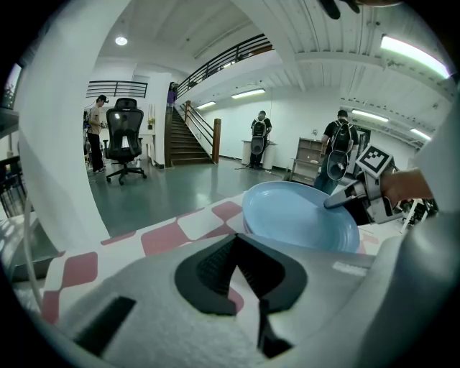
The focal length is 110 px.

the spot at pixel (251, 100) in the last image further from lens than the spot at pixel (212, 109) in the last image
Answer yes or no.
No
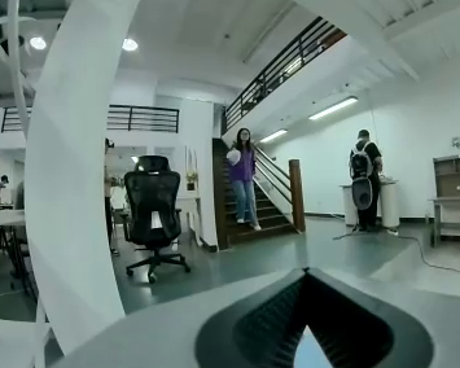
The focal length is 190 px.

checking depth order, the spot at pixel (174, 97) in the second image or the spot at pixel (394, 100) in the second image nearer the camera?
spot at pixel (394, 100) in the second image
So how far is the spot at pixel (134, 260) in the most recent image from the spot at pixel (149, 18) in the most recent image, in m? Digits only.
5.77
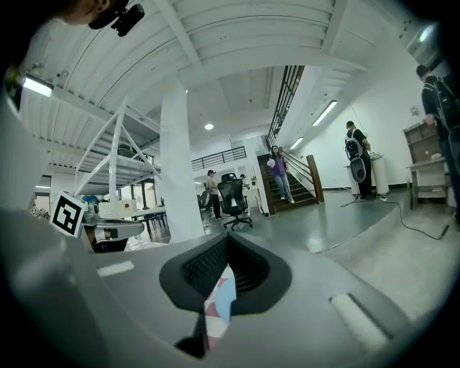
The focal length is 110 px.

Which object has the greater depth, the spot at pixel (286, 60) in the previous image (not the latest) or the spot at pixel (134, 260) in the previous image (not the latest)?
spot at pixel (286, 60) in the previous image (not the latest)
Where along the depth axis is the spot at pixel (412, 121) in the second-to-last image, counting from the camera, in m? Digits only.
2.07
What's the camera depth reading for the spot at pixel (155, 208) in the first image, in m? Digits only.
0.84
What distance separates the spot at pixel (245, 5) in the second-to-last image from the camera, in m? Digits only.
4.07
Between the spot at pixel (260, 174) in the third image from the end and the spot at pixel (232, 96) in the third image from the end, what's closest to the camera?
spot at pixel (260, 174) in the third image from the end
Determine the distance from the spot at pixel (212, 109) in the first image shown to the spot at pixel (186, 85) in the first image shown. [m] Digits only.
1.72
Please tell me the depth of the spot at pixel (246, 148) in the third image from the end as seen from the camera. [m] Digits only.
3.25
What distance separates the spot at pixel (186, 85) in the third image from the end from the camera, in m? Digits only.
3.75
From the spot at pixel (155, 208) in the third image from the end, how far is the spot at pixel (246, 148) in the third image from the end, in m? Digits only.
2.92
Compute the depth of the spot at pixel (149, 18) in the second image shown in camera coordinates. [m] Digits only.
4.51
